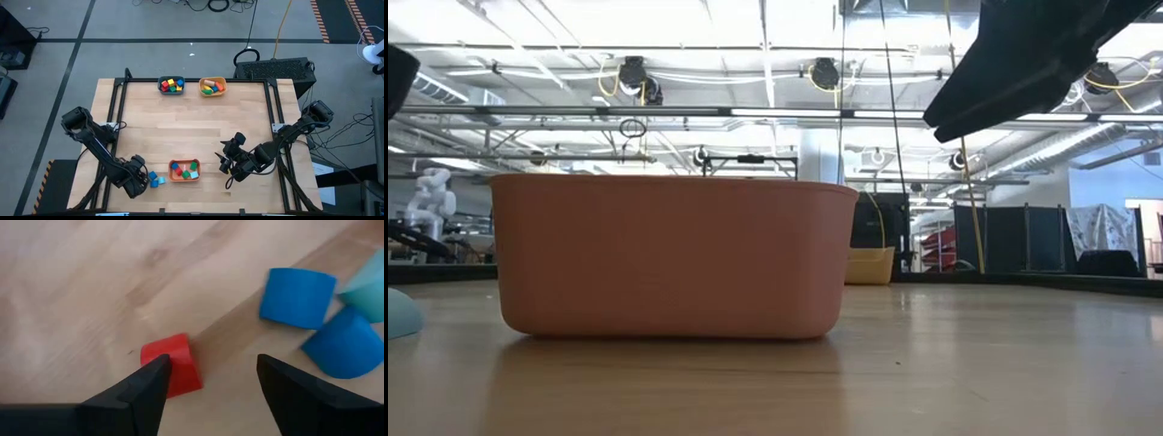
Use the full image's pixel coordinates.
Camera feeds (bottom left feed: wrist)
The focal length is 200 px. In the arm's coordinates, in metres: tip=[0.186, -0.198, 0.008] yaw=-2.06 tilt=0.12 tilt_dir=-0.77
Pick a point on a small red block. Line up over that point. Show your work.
Small red block: at (175, 362)
Going straight down, the gripper lands at: (208, 351)
Error right in the image: about -0.020 m
Error up in the image: about 0.001 m
Image right, in the arm's axes = (cos(yaw), sin(yaw)) = (cos(-2.06), sin(-2.06)) = (-0.470, -0.883)
Image up, in the arm's axes = (-sin(yaw), cos(yaw)) = (0.883, -0.470)
Move = error right * image right + error up * image up = -0.020 * (-0.470, -0.883) + 0.001 * (0.883, -0.470) = (0.010, 0.017) m
New position = tip + move = (0.186, -0.198) + (0.010, 0.017) = (0.196, -0.181) m
Length of the move = sqrt(0.010^2 + 0.017^2) = 0.01972 m
Lined up before the move (within 0.02 m)? 0.01972 < 0.02, so yes
